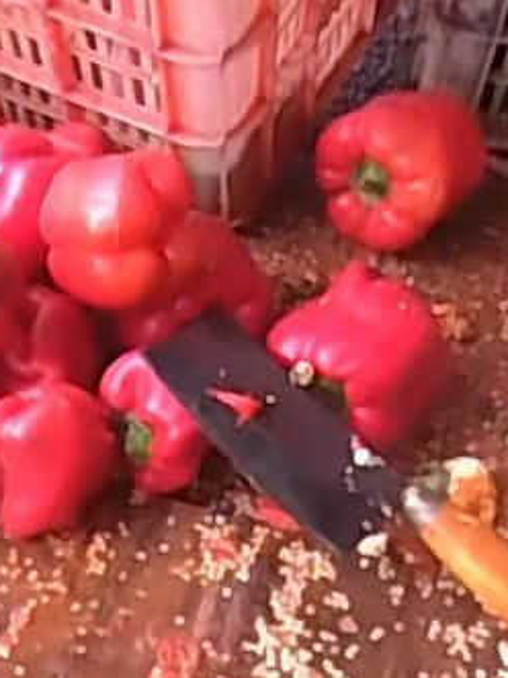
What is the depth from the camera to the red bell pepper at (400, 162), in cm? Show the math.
Opposite edges: (315, 167), (487, 167)
Physical span across the line of sight ≈ 12.1 cm
Span in pixels = 487 - 315 = 172 px
Focal length ≈ 1220 px
Distance from the camera = focal length * physical span / span in pixels = 1220 * 12.1 / 172 = 85.8 cm
